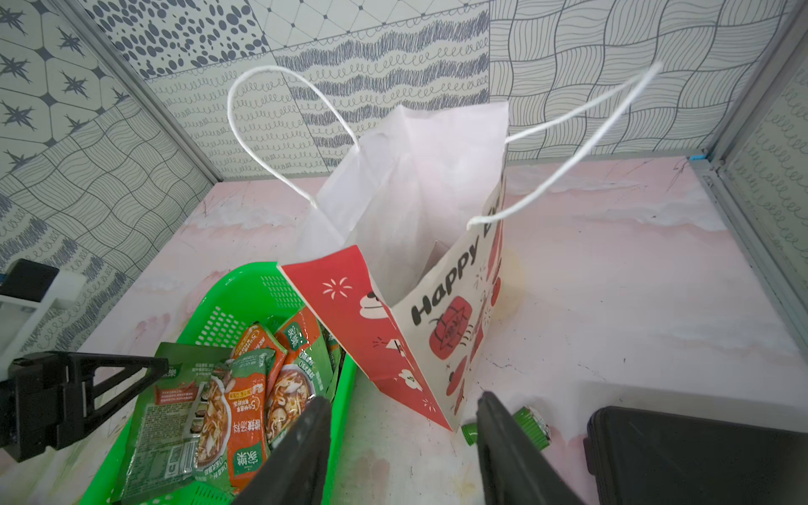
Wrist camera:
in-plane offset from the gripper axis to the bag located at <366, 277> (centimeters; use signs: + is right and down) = [-3, 2]
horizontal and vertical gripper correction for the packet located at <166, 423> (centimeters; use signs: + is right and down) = [-29, 25]
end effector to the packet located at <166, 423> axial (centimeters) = 15
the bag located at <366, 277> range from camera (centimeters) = 20
